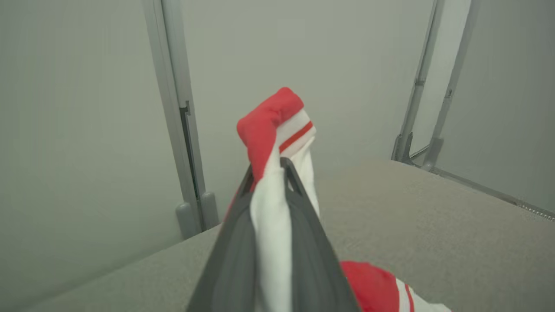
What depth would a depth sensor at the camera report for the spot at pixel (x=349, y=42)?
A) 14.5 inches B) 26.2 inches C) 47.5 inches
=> B) 26.2 inches
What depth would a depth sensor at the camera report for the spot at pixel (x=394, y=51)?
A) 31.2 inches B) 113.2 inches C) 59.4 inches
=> A) 31.2 inches
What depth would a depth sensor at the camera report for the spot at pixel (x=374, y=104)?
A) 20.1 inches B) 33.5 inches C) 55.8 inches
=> B) 33.5 inches
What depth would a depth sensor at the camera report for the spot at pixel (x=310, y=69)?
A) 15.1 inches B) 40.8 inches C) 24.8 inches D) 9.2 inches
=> C) 24.8 inches
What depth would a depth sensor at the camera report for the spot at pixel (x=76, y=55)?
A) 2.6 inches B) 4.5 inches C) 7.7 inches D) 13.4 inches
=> D) 13.4 inches
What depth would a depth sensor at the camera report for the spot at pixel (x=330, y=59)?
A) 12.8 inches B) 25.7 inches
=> B) 25.7 inches
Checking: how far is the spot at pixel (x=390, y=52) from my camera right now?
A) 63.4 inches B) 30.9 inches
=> B) 30.9 inches
